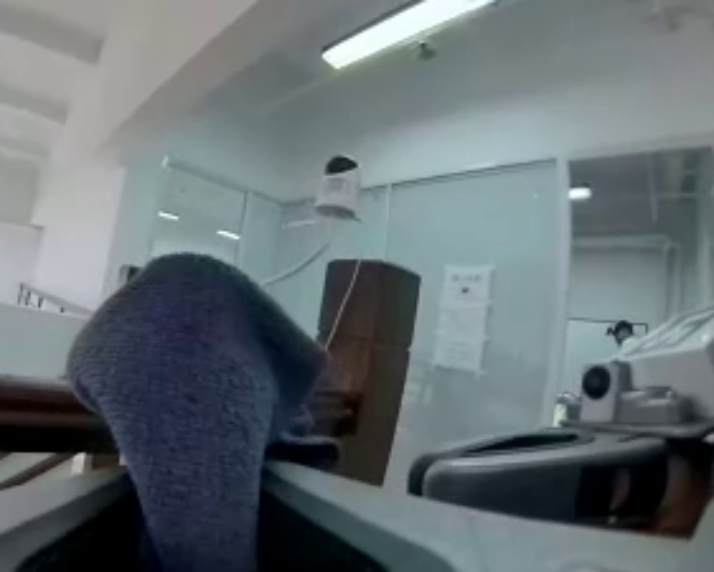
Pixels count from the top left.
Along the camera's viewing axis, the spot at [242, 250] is 3.6 m out.
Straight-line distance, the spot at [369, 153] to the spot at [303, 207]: 0.9 m.
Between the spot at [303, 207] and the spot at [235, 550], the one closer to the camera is the spot at [235, 550].
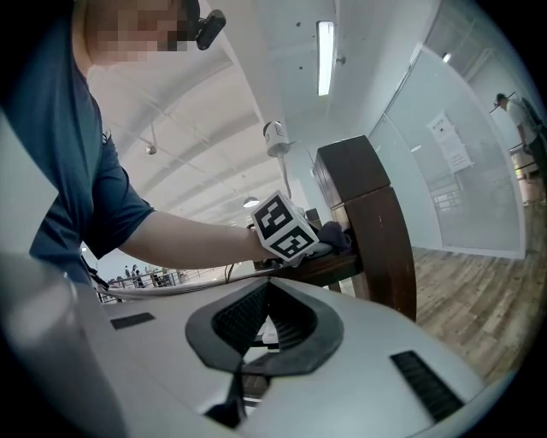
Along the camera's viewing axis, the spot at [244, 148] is 3.4 m out.
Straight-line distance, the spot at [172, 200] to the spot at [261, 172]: 3.6 m.
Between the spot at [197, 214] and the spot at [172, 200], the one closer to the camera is the spot at [172, 200].
